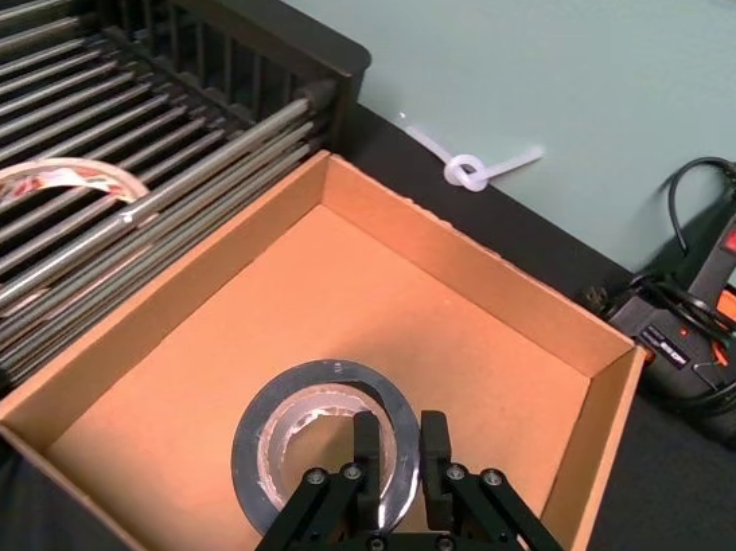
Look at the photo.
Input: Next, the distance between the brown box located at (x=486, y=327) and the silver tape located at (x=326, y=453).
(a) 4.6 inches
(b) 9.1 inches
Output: a
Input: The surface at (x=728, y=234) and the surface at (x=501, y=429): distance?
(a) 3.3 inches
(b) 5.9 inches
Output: b
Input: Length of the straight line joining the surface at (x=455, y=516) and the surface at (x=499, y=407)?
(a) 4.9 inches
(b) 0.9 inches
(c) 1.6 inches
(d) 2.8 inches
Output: a
